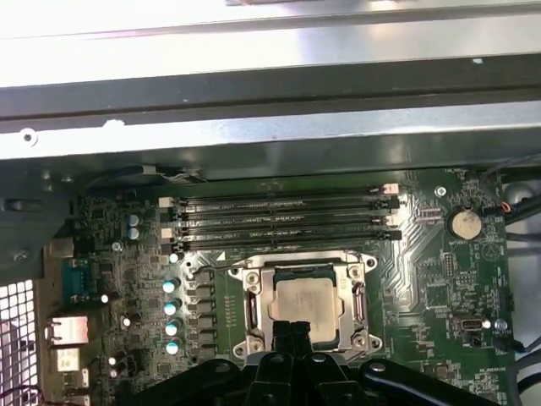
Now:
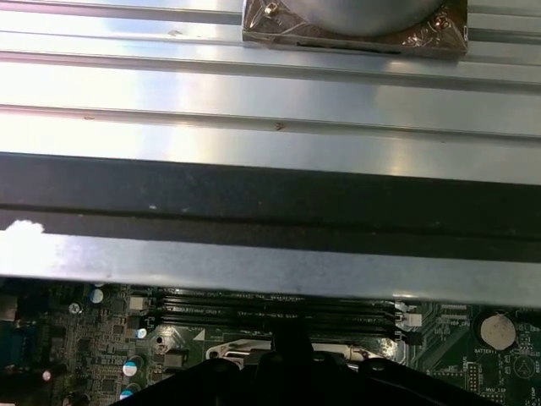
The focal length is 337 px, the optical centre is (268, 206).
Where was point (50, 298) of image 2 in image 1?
[95, 241]
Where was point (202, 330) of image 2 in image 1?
[222, 252]
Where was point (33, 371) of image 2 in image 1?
[92, 299]
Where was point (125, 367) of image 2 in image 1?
[165, 286]
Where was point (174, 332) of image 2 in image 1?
[200, 256]
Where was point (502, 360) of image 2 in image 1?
[472, 248]
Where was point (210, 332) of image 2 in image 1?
[230, 253]
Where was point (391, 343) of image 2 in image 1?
[378, 243]
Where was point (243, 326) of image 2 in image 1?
[256, 243]
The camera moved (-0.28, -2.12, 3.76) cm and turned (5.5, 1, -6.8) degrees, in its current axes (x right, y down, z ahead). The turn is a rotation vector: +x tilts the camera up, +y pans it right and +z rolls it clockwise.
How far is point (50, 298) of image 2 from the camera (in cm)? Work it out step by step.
Match in image 1: (95, 241)
Lens distortion: small
Corrected for the turn = (95, 241) rotated by (-5.5, -1, 6.8) degrees = (80, 253)
Parallax in y = 253 − 298 = -45 px
Pixels from centre = 253 − 206 = 47 px
Depth = (focal length × move down − pixels from centre × move ahead) / parallax = (337 × (-2.12) − 47 × 3.76) / (-45) = (-714.44 − 176.72) / (-45) = -891.16 / (-45) = 19.8 cm
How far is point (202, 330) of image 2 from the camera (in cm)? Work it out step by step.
Match in image 1: (222, 252)
Lens distortion: small
Corrected for the turn = (222, 252) rotated by (-5.5, -1, 6.8) degrees = (208, 279)
Parallax in y = 279 − 330 = -51 px
Pixels from centre = 279 − 206 = 73 px
Depth = (focal length × move down − pixels from centre × move ahead) / parallax = (337 × (-2.12) − 73 × 3.76) / (-51) = (-714.44 − 274.48) / (-51) = -988.92 / (-51) = 19.4 cm
